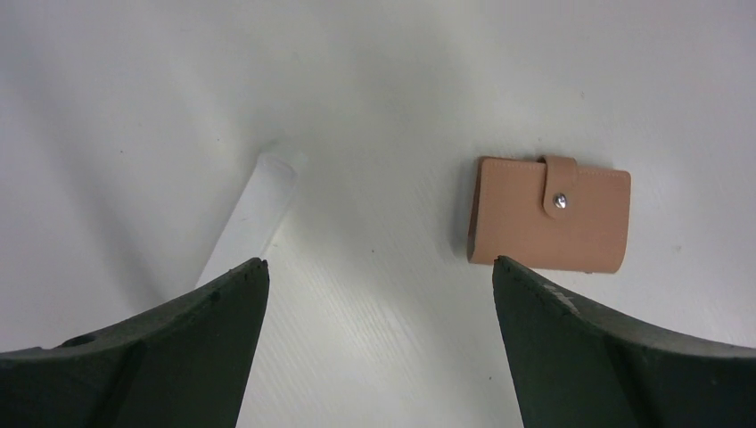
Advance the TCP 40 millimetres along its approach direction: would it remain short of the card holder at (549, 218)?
yep
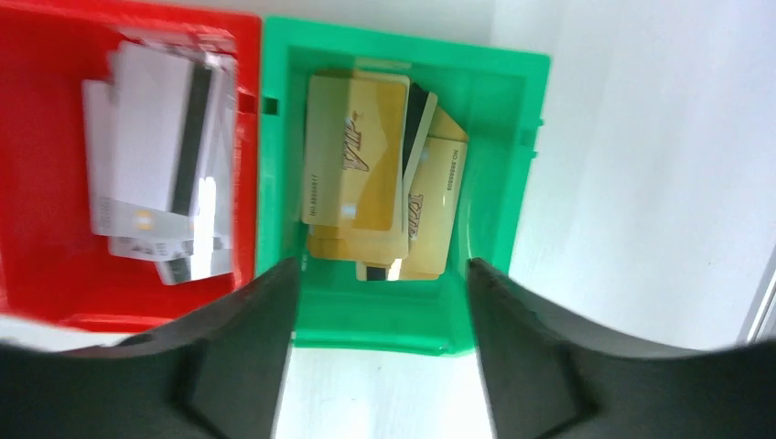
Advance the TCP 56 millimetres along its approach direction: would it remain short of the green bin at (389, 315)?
nope
